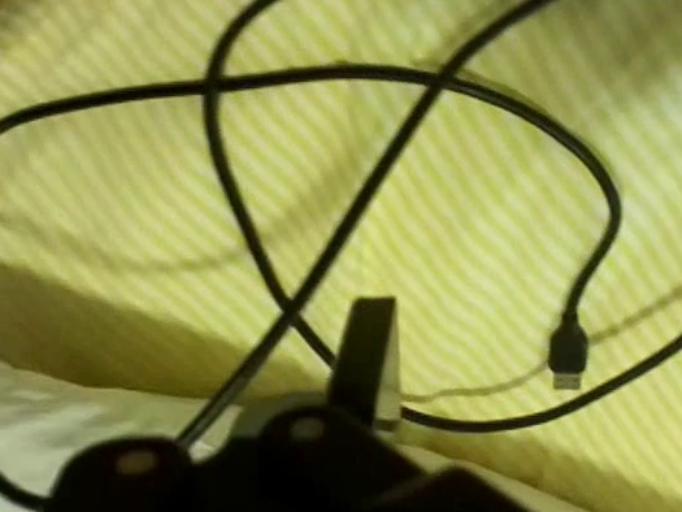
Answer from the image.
Length of the straight line joining the spot at pixel (133, 205) and the flat USB plug at (567, 348)? Tell me briefly. Answer: About 18.0 centimeters apart.
Check which of the spot at pixel (474, 498) and the spot at pixel (133, 205) is farther from the camera. Answer in a sentence. Answer: I'd go with the spot at pixel (133, 205).
I'd like the distance from the camera to the spot at pixel (568, 464). Answer in a sentence. Answer: The camera is 41.8 centimeters from the spot at pixel (568, 464).
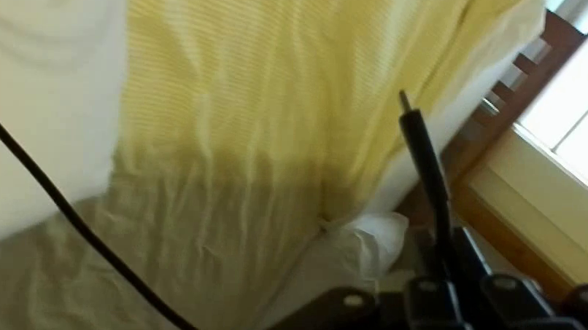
Length of the straight line joining the spot at pixel (433, 319) and the spot at pixel (422, 275)? Tell me briefly. Answer: About 3.1 centimeters apart.
Check which of the spot at pixel (164, 325) and the spot at pixel (433, 319) is farther from the camera. Answer in a sentence. Answer: I'd go with the spot at pixel (164, 325).
I'd like the distance from the camera to the spot at pixel (388, 208). Answer in a sentence. Answer: The camera is 167.1 centimeters from the spot at pixel (388, 208).
